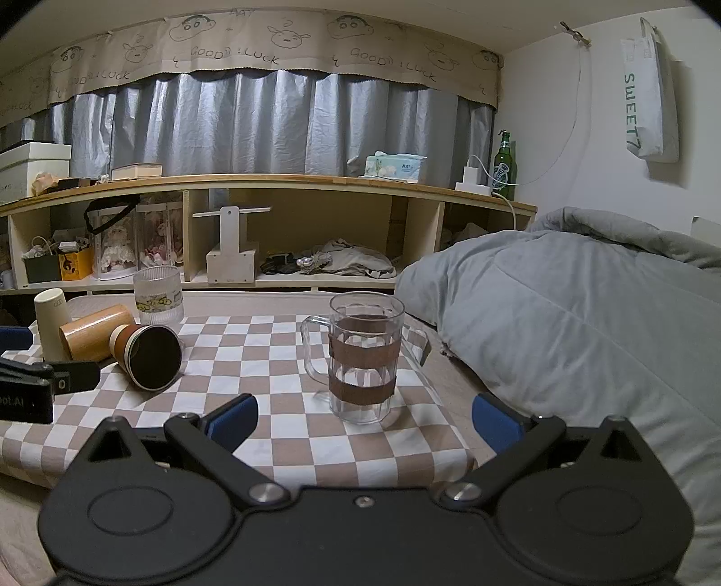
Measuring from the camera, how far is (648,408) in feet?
0.91

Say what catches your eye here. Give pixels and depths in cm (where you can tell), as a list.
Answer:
- bamboo cup (90, 331): 34.7 cm
- brown-and-cream cup (149, 354): 34.5 cm
- ribbed glass tumbler (157, 295)
- cream cup (49, 315)
- grey duvet (586, 315): 42.3 cm

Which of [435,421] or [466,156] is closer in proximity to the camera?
[435,421]

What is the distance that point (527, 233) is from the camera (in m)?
0.70

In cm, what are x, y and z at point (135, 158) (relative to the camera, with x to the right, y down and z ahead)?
(-83.6, -54.9, 89.5)

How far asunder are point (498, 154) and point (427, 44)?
0.50 m

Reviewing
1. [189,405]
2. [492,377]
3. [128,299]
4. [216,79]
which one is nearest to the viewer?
[189,405]

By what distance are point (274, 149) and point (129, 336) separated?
877mm

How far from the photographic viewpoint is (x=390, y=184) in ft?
2.76

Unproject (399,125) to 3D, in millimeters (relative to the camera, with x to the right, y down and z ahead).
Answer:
(113, -679, 1081)

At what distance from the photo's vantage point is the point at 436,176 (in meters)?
1.14

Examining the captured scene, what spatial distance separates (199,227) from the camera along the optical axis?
32.59 inches

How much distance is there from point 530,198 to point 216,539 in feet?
3.89

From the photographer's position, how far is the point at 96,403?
0.30 metres

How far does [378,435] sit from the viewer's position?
33.8 centimetres

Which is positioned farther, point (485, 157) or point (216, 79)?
point (485, 157)

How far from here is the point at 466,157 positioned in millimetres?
1169

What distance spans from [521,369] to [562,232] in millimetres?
394
